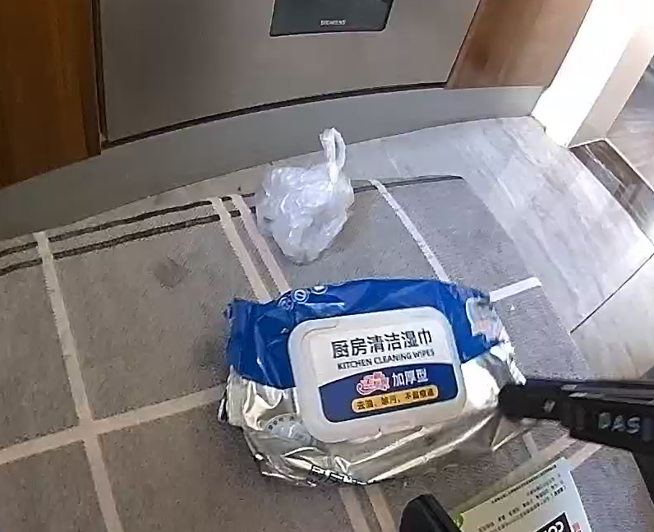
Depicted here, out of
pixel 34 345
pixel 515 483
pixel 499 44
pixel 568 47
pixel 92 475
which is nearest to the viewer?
pixel 92 475

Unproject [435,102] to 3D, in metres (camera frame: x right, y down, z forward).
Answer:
(0.208, -0.298, 0.876)

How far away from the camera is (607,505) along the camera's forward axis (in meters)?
0.277

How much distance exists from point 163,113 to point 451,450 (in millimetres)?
467

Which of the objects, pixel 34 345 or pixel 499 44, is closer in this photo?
pixel 34 345

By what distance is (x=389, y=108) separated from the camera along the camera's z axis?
31.77 inches

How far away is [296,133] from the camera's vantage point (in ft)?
2.362

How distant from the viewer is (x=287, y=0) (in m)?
0.521

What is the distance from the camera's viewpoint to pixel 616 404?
0.168 m

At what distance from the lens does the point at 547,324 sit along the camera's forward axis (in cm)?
35.5

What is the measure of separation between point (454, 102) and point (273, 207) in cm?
72.6

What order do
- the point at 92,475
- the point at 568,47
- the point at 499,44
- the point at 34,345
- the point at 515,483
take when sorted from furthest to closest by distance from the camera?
the point at 568,47 → the point at 499,44 → the point at 515,483 → the point at 34,345 → the point at 92,475

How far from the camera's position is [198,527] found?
0.205 metres

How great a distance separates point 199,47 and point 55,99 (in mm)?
162

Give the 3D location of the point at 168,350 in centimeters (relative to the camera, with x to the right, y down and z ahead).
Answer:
(-8.4, 4.5, 25.7)

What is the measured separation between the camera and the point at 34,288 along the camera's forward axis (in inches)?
10.06

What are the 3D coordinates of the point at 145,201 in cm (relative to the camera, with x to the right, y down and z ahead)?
(-23.0, -9.0, 62.6)

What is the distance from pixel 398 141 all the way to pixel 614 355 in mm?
504

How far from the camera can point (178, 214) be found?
0.317 meters

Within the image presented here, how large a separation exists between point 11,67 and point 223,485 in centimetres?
40.2

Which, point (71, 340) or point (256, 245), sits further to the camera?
point (256, 245)

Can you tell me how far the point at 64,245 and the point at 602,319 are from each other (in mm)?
796

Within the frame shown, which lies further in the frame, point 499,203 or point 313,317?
point 499,203
